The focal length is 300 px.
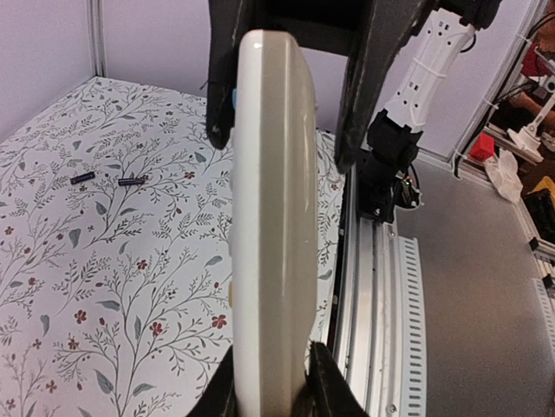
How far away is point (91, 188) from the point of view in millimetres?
411

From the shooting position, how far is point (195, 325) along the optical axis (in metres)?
0.311

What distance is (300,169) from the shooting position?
0.229 feet

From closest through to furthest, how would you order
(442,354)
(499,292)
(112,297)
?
(112,297) → (442,354) → (499,292)

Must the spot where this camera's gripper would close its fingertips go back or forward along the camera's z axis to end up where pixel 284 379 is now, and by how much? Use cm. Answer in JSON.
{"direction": "back", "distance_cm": 3.2}

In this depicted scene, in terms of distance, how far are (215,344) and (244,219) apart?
0.286 m

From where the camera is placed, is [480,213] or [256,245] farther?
[480,213]

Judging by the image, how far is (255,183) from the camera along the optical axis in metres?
0.065

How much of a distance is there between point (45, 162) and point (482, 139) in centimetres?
109.6

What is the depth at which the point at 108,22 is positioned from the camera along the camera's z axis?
613 mm

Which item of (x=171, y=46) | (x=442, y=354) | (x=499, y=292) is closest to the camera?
(x=442, y=354)

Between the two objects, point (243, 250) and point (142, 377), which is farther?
point (142, 377)

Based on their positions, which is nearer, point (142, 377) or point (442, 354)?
point (142, 377)

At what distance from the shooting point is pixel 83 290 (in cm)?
30.2

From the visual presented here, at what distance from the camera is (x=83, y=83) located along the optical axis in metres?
0.637

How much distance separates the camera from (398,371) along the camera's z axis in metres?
0.307

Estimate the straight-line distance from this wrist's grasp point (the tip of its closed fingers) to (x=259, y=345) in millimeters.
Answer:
38

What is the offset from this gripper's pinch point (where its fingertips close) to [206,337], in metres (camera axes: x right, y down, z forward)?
(-0.077, 0.097, 0.209)

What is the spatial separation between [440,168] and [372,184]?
28.1cm

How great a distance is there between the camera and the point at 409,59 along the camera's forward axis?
1.807 ft

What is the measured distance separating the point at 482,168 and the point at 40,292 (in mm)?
1039

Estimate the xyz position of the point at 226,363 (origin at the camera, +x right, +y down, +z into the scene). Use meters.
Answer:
(-0.014, 0.046, 0.076)

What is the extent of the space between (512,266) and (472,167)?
13.49 inches

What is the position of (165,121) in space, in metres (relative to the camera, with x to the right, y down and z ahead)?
(-0.228, -0.172, 0.569)

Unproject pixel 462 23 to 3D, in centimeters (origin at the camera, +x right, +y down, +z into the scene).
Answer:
(25.5, -24.6, 29.4)

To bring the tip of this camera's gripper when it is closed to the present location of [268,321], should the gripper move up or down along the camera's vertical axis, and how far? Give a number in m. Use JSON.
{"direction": "up", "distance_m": 0.026}

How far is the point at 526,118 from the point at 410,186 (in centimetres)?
98.9
